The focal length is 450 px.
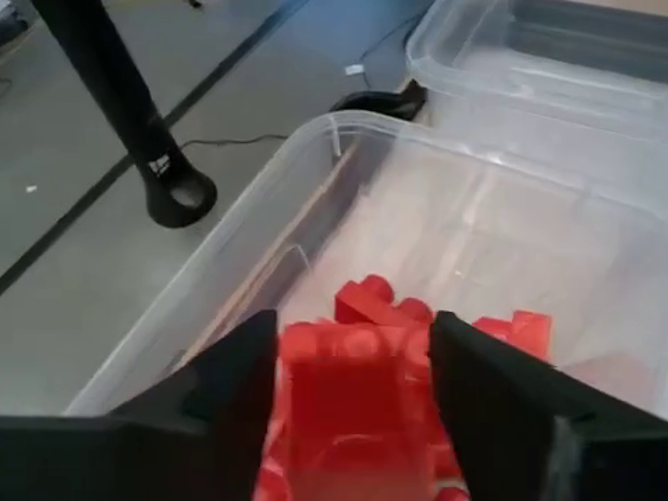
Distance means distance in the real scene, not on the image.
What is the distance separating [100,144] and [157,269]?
619mm

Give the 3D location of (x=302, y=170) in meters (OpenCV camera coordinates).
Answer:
(-0.016, -0.040, 0.228)

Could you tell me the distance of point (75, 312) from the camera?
1.164m

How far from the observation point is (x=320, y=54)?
1639 millimetres

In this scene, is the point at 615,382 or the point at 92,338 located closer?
the point at 615,382

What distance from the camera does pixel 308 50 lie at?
1.664 m

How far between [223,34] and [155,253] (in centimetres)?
103.7

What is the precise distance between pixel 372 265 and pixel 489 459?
276 mm

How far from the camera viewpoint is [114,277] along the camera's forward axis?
1213 mm

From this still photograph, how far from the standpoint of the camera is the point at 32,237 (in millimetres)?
1323

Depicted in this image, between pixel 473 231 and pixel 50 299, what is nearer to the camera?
pixel 473 231

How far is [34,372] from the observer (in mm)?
1078

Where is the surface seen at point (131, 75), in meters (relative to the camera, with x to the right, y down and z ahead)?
(-0.486, -0.419, 1.043)

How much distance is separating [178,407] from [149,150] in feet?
4.095

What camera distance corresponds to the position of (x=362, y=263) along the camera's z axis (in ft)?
1.160

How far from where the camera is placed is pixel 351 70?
1570mm

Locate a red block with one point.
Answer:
(334, 397)
